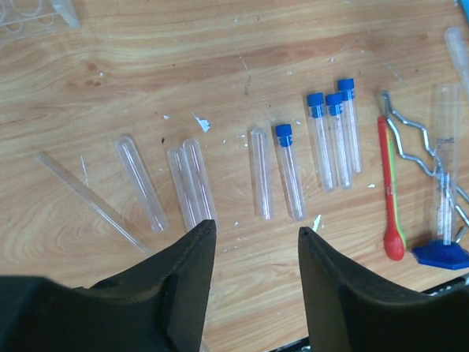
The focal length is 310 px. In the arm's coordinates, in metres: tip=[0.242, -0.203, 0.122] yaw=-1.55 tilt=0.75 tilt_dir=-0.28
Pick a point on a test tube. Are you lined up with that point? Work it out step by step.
Test tube: at (284, 130)
Where the gripper would land if it went straight down: (221, 193)
Error right in the picture ≈ 0.049 m
Error up in the picture ≈ 0.052 m
Picture right, in the arm's axes = (cos(yaw), sin(yaw)) = (cos(-1.55), sin(-1.55)) = (0.021, -1.000)
Picture up, in the arm's axes = (-sin(yaw), cos(yaw)) = (1.000, 0.021)
Move = error right · picture right + error up · picture up = 0.049 · (0.021, -1.000) + 0.052 · (1.000, 0.021) = (0.053, -0.048) m
Goal = tip + move = (0.242, -0.203) + (0.053, -0.048) = (0.295, -0.251) m
Length of the move = √(0.053² + (-0.048)²) = 0.072 m
Lined up (within 0.02 m)? 0.072 ≥ 0.02, so no
